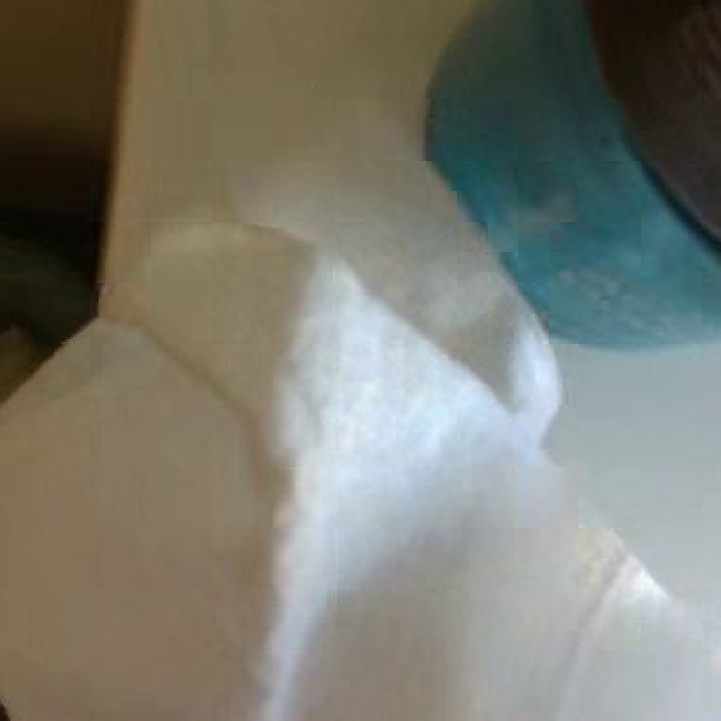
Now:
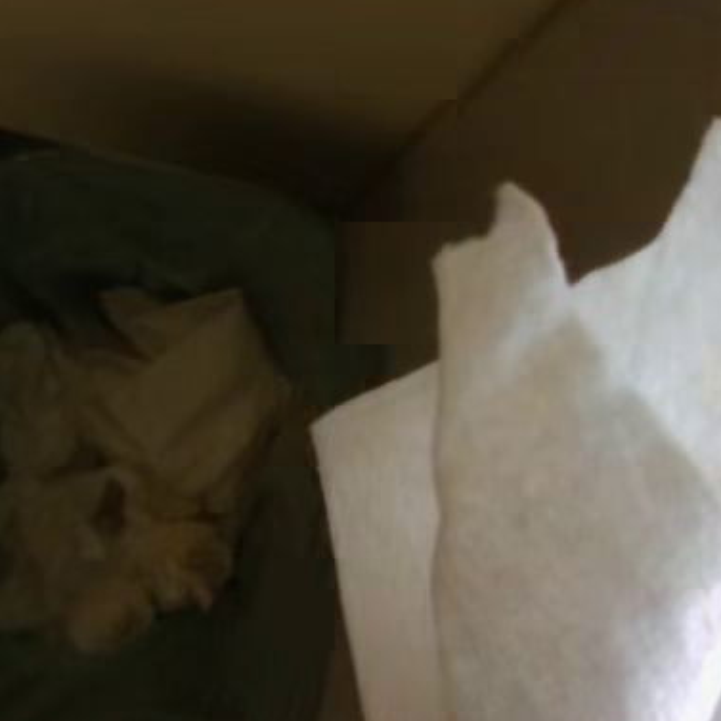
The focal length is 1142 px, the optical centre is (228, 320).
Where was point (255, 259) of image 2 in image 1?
[4, 301]
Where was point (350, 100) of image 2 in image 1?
[56, 125]
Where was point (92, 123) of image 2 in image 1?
out of view
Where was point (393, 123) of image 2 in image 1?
[111, 143]
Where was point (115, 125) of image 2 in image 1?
out of view
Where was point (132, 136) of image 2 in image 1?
out of view
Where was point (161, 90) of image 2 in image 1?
out of view
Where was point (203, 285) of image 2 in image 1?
out of view
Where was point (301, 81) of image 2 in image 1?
out of view
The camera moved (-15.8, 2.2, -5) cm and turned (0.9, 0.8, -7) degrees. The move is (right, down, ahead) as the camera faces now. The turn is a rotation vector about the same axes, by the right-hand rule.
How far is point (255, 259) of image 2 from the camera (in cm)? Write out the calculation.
Match in image 1: (4, 301)
Lens distortion: small
With the camera's turn undone = (4, 301) rotated by (-0.9, -0.8, 7) degrees = (-10, 291)
Shift in x = -10 - 255 = -265 px
Pixels from centre = -10 - 228 = -238 px
Depth = (focal length · move right - pixels from centre · move ahead) / shift = (1142 · (-15.8) - (-238) · (-5)) / (-265) = (-18043.6 - 1190) / (-265) = -19233.6 / (-265) = 72.6 cm
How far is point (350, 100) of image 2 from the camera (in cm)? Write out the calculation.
Match in image 1: (56, 125)
Lens distortion: small
With the camera's turn undone = (56, 125) rotated by (-0.9, -0.8, 7) degrees = (64, 123)
Shift in x = 64 - 350 = -286 px
Pixels from centre = 64 - 228 = -164 px
Depth = (focal length · move right - pixels from centre · move ahead) / shift = (1142 · (-15.8) - (-164) · (-5)) / (-286) = (-18043.6 - 820) / (-286) = -18863.6 / (-286) = 66.0 cm
